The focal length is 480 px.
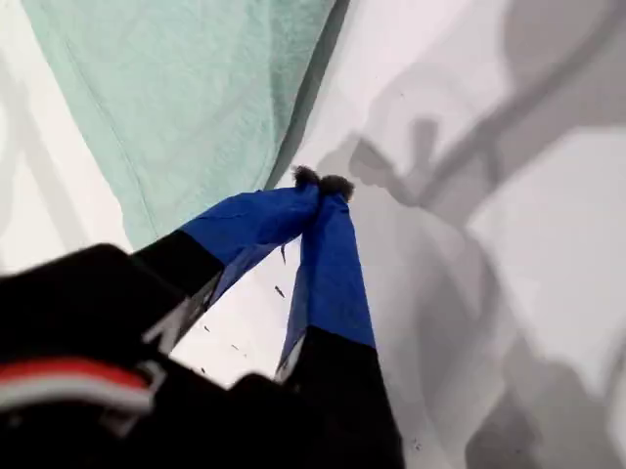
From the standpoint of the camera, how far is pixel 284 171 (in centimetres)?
19.3
